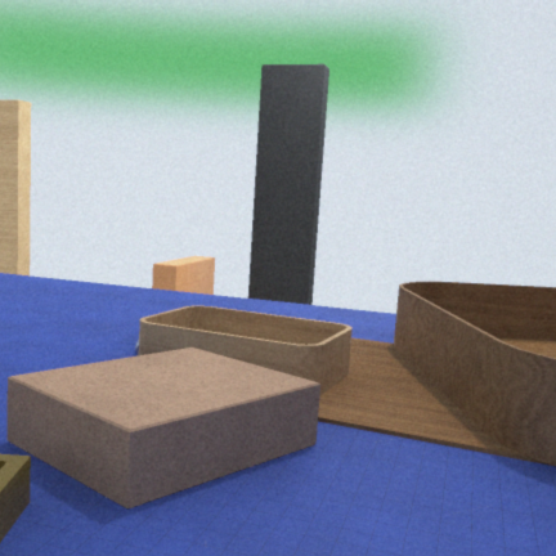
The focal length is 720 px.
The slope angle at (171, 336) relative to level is 90 degrees.
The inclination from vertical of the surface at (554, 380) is 0 degrees.
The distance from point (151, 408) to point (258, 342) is 0.134 meters.
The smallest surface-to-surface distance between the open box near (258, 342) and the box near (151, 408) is 0.030 meters.
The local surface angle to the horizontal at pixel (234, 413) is 89 degrees.
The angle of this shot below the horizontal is 7 degrees.
